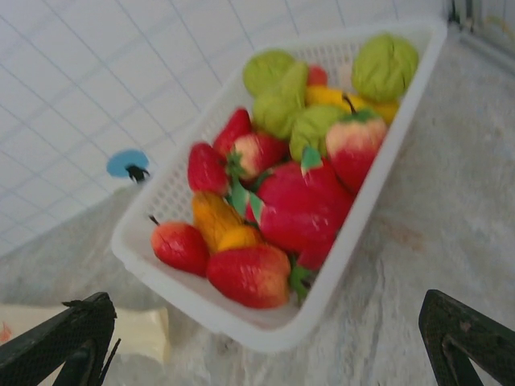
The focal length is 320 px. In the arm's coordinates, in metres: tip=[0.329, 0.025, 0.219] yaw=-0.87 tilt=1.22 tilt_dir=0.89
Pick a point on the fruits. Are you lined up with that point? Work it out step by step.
Fruits: at (298, 201)
Going straight down, the gripper lands: below the image
Offset right in the image ≈ -0.027 m
Offset up in the image ≈ 0.134 m
Image right, in the arm's axes = (cos(yaw), sin(yaw)) = (cos(-0.87), sin(-0.87)) = (0.645, -0.764)
Image up, in the arm's axes = (-sin(yaw), cos(yaw)) = (0.764, 0.645)
Move = offset right * image right + offset up * image up = -0.027 * (0.645, -0.764) + 0.134 * (0.764, 0.645) = (0.085, 0.107) m
Goal = tip + move = (0.329, 0.025) + (0.085, 0.107) = (0.414, 0.132) m
Length of the move = sqrt(0.085^2 + 0.107^2) = 0.137 m
Lined up (within 0.02 m)? 0.137 >= 0.02, so no
